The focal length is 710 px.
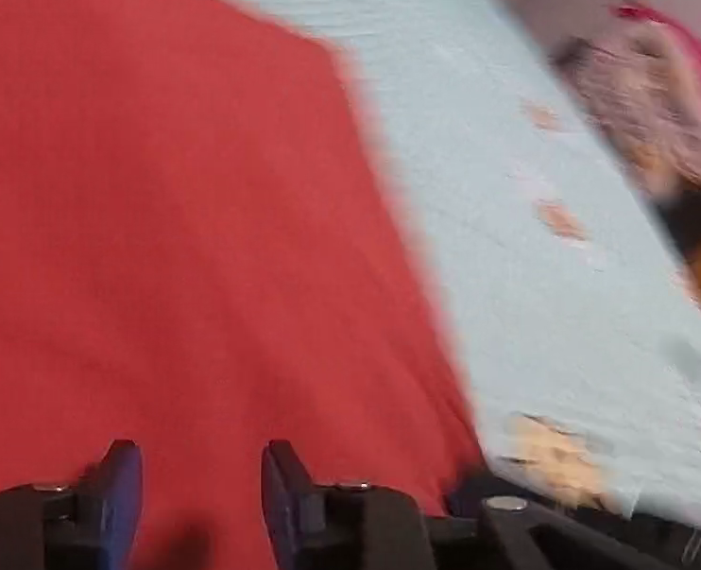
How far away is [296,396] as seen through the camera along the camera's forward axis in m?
0.218

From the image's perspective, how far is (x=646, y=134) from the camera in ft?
5.702

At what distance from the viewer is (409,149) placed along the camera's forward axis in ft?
1.480

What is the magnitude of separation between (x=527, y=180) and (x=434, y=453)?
424mm

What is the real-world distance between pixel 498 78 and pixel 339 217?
587 mm

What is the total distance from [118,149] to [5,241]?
0.064m

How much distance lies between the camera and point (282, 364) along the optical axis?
22.2 centimetres

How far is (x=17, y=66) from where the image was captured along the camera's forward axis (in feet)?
0.707

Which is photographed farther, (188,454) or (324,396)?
(324,396)

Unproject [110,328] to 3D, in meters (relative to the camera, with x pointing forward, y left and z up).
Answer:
(0.184, 0.065, -0.012)

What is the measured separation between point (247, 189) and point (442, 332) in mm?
114

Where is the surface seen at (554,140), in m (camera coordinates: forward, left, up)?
(0.829, -0.255, 0.173)

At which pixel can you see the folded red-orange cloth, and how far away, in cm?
(119, 213), 21.0 cm

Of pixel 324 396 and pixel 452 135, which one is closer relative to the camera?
pixel 324 396

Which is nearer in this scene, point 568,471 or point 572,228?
point 568,471

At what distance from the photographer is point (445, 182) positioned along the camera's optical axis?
0.459m

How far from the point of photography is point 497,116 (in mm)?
696

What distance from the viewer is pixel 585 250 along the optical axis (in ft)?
2.067
